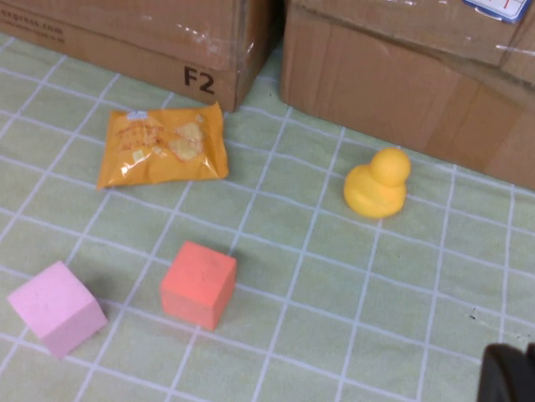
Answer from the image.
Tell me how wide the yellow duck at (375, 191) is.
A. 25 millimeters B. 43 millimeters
B.
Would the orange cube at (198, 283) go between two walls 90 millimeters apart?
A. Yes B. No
A.
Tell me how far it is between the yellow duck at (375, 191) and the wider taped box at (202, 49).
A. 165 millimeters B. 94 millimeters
A.
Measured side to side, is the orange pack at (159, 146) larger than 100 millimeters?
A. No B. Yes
A.
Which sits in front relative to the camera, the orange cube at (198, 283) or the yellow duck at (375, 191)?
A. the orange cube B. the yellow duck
A.
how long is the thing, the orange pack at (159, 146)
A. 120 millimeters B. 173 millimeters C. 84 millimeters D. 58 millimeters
C.
